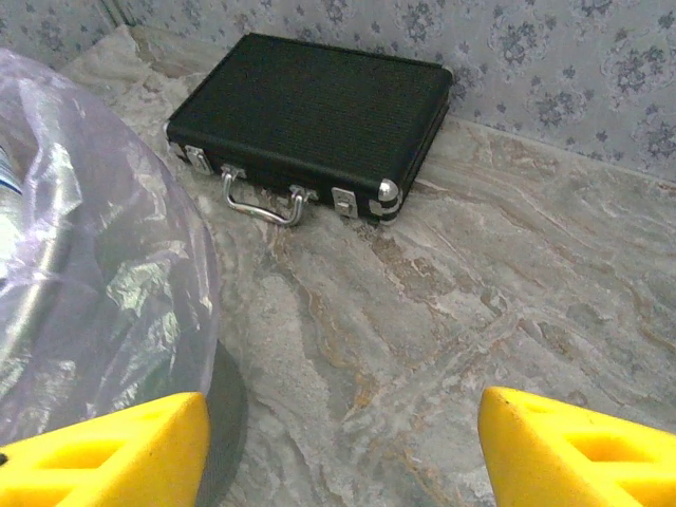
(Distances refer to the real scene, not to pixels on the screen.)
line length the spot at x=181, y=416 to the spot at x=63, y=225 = 8.6 centimeters
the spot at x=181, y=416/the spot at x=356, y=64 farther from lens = The spot at x=356, y=64
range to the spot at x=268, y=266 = 44.2 centimeters
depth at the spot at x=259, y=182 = 48.2 centimeters
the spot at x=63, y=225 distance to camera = 13.0 centimeters
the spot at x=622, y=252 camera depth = 40.2 centimeters
